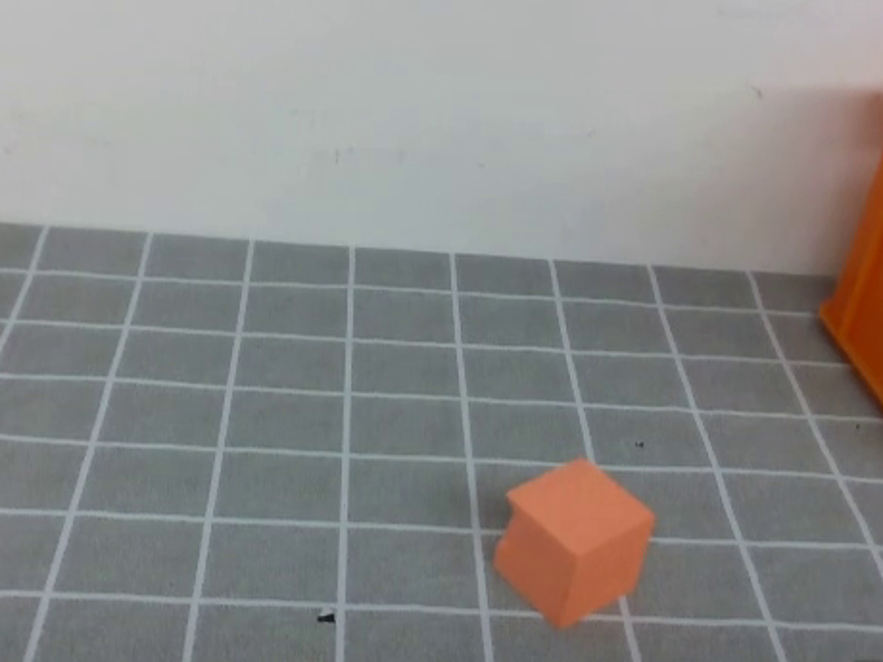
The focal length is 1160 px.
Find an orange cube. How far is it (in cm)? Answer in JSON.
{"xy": [571, 549], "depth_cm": 37.4}
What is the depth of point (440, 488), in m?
0.448
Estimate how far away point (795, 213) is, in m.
0.572
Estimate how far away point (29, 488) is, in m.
0.432
